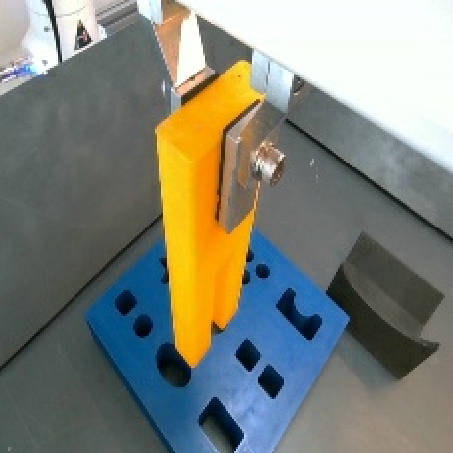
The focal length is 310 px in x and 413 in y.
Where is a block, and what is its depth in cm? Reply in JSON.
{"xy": [392, 308], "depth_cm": 43.3}
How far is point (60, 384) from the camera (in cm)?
38.1
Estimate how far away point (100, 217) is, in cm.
44.4
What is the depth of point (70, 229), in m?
0.421
